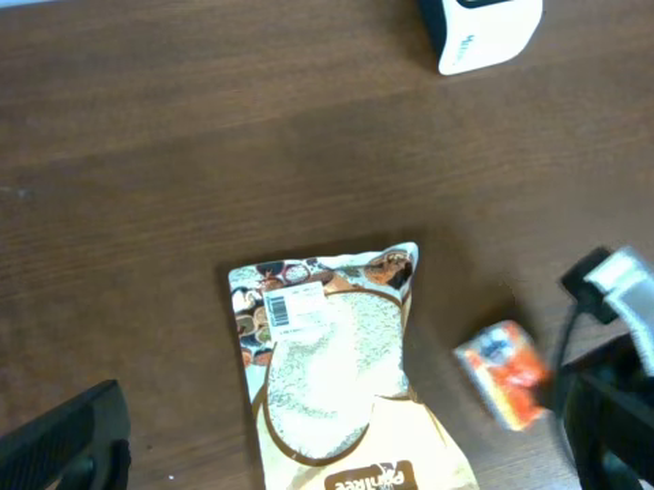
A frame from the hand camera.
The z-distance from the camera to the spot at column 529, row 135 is 41.1 centimetres.
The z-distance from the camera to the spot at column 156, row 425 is 35.0 centimetres.
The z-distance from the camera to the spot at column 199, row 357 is 36.0 centimetres.
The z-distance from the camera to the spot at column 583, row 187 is 40.5 centimetres.
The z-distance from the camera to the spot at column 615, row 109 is 42.1 centimetres.
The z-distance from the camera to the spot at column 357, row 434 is 33.9 centimetres.
